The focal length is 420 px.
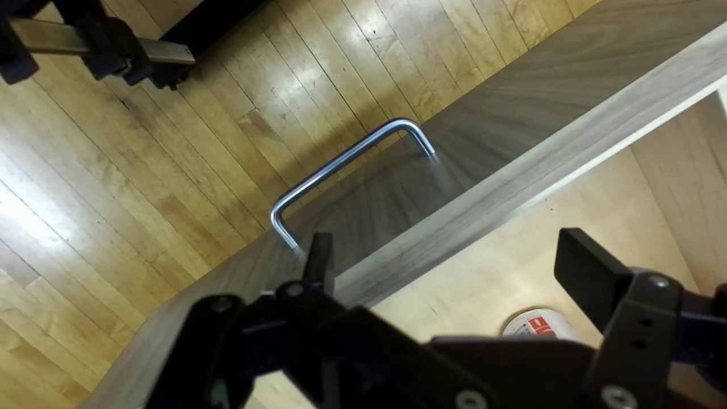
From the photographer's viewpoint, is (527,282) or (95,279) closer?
(527,282)

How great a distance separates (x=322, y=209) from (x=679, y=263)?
26.6cm

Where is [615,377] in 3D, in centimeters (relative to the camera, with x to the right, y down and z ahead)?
(4.5, 3.1, 7.5)

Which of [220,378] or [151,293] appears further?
[151,293]

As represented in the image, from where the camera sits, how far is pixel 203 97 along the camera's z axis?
0.933 m

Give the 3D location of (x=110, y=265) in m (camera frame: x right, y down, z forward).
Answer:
(-0.635, 0.152, 1.035)

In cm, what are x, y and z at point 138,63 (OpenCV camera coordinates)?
(-15.8, -9.8, 29.0)

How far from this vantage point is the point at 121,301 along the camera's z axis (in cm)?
107.1

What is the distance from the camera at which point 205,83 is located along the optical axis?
925mm

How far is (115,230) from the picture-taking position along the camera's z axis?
100.8 centimetres

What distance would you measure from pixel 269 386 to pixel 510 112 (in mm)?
266

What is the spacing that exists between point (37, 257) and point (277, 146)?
2.119ft

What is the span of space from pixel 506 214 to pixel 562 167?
0.097 feet

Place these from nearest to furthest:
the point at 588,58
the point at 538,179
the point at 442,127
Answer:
the point at 538,179, the point at 588,58, the point at 442,127

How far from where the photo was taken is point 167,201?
997 mm

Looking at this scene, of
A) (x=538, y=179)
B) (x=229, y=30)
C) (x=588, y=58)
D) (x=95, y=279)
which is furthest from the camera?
(x=95, y=279)

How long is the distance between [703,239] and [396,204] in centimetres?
20.6

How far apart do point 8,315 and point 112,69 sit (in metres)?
1.144

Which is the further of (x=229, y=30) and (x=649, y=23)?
(x=229, y=30)

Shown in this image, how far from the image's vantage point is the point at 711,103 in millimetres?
192

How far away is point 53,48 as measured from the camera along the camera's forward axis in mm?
225

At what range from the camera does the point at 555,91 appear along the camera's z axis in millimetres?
206

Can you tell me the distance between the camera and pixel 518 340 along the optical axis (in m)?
0.098
